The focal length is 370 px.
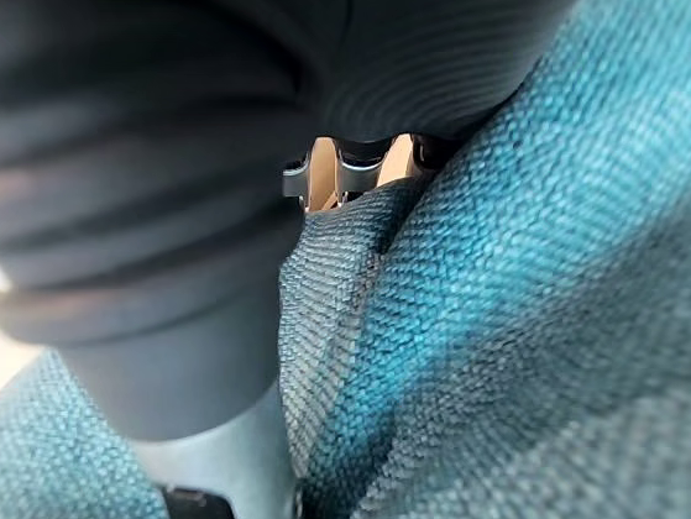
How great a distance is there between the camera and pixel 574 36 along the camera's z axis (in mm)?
93

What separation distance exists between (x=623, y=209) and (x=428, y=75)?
2.01 inches

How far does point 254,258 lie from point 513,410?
0.168 ft

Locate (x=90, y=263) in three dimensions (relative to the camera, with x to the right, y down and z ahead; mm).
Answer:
(-36, 1, 51)

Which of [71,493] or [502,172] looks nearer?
[71,493]

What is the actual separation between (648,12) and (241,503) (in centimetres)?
13.7

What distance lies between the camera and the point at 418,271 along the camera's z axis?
3.62 inches

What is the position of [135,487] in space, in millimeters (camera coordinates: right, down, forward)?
(-46, 50, 76)

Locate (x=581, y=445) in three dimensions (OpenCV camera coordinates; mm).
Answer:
(32, 25, 51)

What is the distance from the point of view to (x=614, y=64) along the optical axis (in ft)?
0.30

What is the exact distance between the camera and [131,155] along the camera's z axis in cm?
4.6

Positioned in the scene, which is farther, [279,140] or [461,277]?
[461,277]

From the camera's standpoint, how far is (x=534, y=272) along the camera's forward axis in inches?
3.39

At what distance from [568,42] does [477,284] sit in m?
0.06

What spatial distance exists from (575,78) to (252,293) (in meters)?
0.09

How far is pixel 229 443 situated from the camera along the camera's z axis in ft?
0.22

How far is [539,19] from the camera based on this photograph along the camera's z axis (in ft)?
0.23

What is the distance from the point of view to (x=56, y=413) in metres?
0.08

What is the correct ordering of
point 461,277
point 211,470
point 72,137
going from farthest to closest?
point 461,277
point 211,470
point 72,137

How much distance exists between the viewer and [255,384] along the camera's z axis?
70mm

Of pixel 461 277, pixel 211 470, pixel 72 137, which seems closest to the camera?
pixel 72 137

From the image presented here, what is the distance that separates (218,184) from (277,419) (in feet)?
0.16

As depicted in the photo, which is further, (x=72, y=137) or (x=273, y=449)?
(x=273, y=449)
